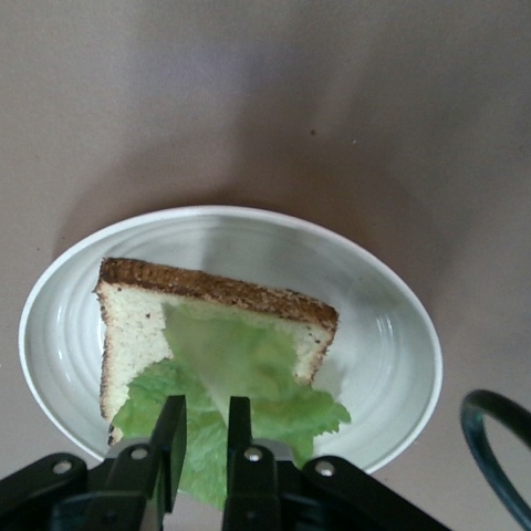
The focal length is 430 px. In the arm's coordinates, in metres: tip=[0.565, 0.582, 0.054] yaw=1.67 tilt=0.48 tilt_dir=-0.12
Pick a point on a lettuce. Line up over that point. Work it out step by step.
Lettuce: pixel (227, 358)
Spot straight below the gripper: (215, 395)
Offset right in the picture ≈ 0.004 m
Offset up in the picture ≈ 0.008 m
Picture right, in the arm's axes = (cos(yaw), sin(yaw)) = (cos(1.67), sin(1.67)) = (-0.099, 0.995)
Picture up, in the arm's axes = (-sin(yaw), cos(yaw)) = (-0.995, -0.099)
Move = offset right × picture right + offset up × picture up = 0.004 × (-0.099, 0.995) + 0.008 × (-0.995, -0.099) = (-0.008, 0.003) m
Target = tip + move = (0.565, 0.582) + (-0.008, 0.003) = (0.557, 0.585) m
Length of the move = √((-0.008)² + 0.003²) = 0.009 m
Lined up before moving (within 0.02 m)? 0.009 < 0.02, so yes
